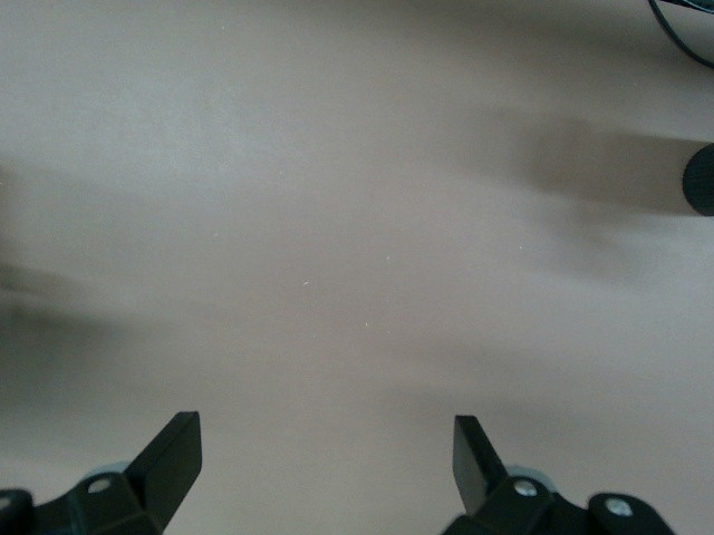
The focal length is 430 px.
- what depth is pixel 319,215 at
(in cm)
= 55.4
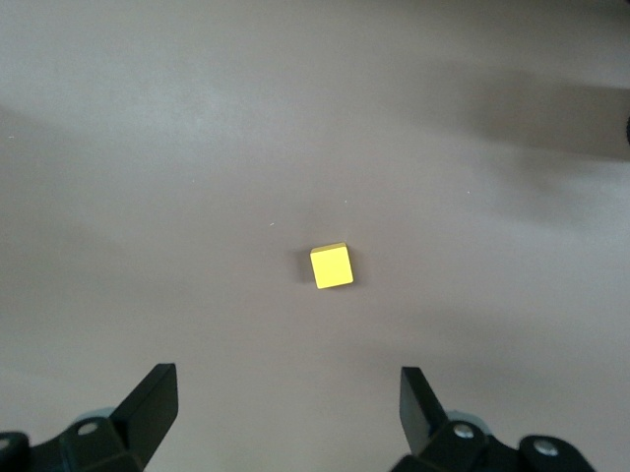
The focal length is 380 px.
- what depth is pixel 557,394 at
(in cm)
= 56.7
